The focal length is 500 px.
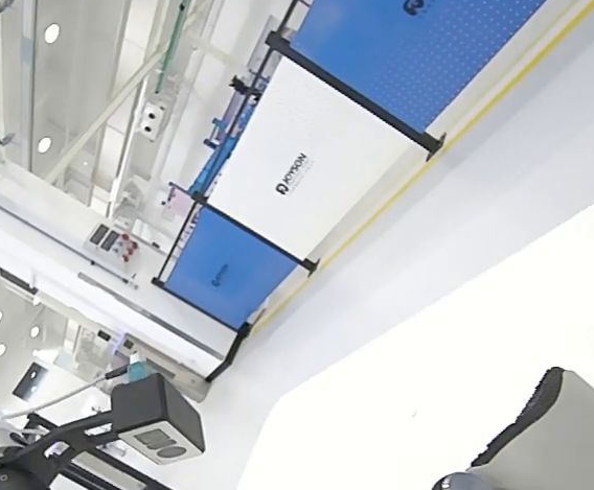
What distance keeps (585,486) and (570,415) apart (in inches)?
0.46

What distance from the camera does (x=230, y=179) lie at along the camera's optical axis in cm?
358.0

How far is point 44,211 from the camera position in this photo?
3.39m

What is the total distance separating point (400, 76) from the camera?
295.3cm

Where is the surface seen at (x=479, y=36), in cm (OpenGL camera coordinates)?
(87.4, 100.5, -276.8)

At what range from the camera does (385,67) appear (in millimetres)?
2936

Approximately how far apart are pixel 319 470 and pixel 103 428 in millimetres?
316

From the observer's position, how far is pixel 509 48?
2.77m

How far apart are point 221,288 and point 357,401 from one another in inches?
142.21

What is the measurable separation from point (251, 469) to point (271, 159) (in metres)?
2.90

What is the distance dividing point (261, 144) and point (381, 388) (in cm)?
301.6

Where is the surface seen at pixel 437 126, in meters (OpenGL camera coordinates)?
(0.776, 0.650, -3.145)

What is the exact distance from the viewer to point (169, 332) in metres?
3.85

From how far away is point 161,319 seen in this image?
383.5 cm

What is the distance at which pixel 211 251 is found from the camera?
12.811 feet

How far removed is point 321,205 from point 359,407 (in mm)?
3092

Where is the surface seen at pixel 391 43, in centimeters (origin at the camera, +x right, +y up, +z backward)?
(46.2, 101.8, -286.9)

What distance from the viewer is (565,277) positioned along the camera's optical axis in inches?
14.83
